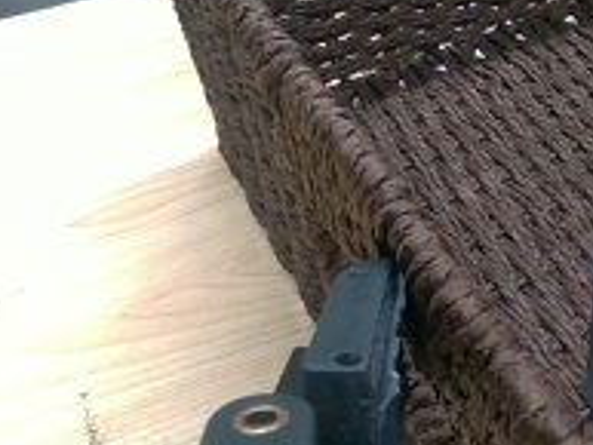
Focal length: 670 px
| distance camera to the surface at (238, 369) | 225 millimeters |
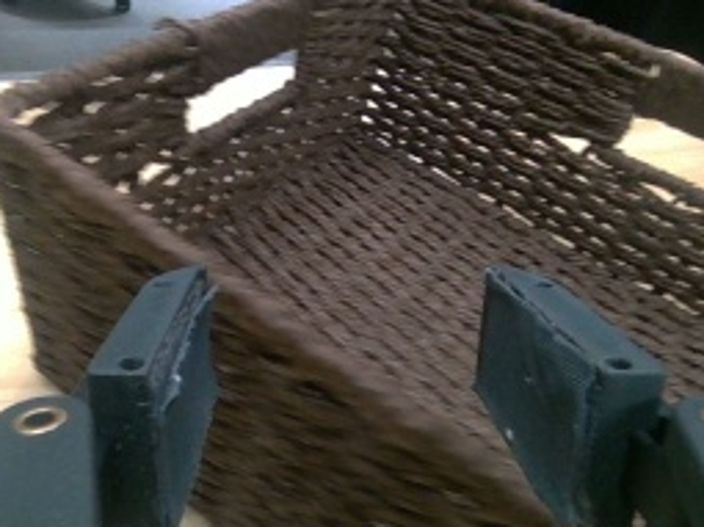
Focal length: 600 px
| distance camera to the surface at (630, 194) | 334 millimeters |
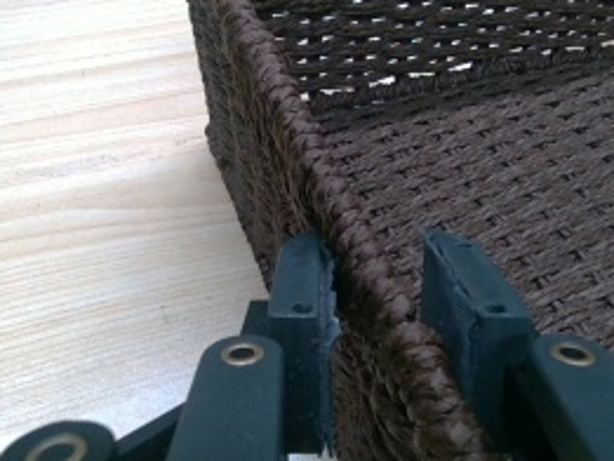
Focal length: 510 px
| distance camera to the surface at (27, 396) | 190 millimeters |
